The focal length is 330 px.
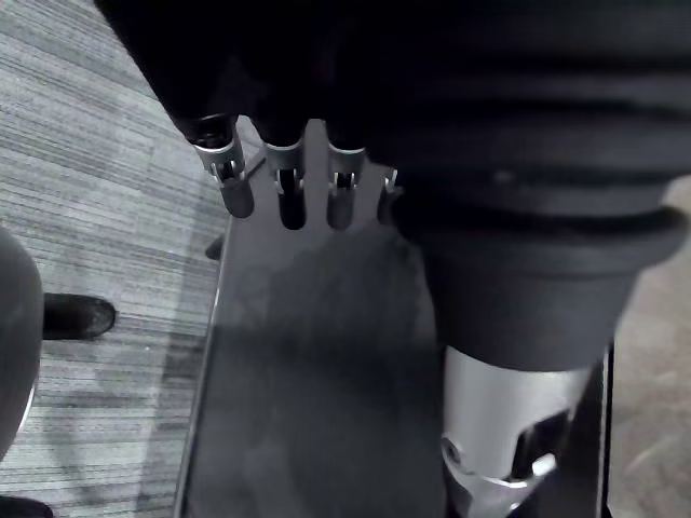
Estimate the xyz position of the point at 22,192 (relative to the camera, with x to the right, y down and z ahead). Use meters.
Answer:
(-0.484, -0.111, 0.467)

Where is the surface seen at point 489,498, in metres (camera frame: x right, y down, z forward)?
(0.034, 0.058, 0.082)

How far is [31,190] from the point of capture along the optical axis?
1.555 ft

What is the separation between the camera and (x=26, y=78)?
472mm

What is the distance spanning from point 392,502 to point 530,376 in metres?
0.120

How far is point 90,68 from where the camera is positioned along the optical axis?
517mm

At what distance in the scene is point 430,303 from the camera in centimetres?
15.1

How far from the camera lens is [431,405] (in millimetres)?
140

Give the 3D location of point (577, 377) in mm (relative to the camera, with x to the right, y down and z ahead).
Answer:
(43, 21, 62)

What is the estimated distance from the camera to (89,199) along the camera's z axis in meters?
0.513

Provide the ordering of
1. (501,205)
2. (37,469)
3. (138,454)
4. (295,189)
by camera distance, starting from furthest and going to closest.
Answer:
(138,454) → (37,469) → (295,189) → (501,205)

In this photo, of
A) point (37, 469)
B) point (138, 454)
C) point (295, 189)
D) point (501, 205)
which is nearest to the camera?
point (501, 205)

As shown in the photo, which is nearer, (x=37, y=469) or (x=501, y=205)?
(x=501, y=205)

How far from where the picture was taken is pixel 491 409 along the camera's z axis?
2.75 inches

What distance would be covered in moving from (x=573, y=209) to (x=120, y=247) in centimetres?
64.2

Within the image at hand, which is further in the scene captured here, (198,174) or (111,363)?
(198,174)

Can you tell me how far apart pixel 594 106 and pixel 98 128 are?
68.6 cm

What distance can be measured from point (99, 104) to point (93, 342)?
38.4 cm

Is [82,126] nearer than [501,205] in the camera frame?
No

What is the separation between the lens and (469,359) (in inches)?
2.67

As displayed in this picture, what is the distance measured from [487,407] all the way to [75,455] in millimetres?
673

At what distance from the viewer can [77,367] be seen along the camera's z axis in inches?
19.57

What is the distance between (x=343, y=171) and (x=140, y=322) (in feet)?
1.810
